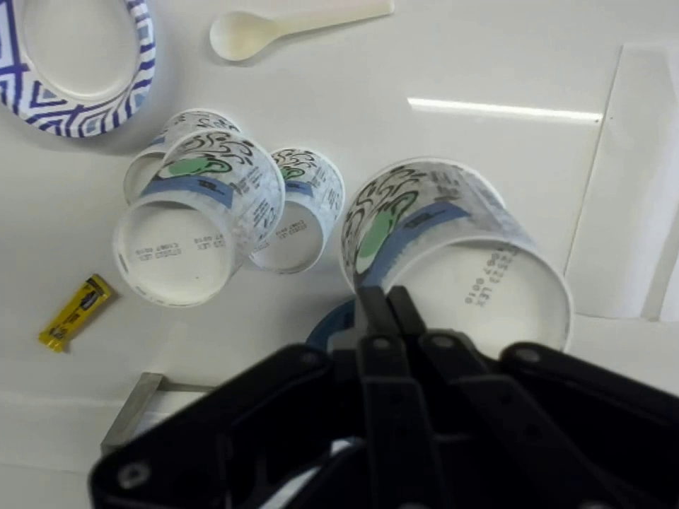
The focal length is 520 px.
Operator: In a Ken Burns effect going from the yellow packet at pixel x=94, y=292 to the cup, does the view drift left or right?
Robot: right
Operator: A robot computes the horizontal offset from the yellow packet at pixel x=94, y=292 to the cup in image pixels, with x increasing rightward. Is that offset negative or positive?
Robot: positive
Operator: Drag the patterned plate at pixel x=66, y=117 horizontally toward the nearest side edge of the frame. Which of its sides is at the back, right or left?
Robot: right
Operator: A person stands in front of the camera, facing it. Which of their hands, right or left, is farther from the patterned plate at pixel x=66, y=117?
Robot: left
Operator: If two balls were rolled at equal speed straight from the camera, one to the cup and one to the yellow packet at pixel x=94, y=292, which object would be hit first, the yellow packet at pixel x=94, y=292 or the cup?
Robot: the cup
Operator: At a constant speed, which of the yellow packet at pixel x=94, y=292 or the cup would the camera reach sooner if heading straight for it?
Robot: the cup
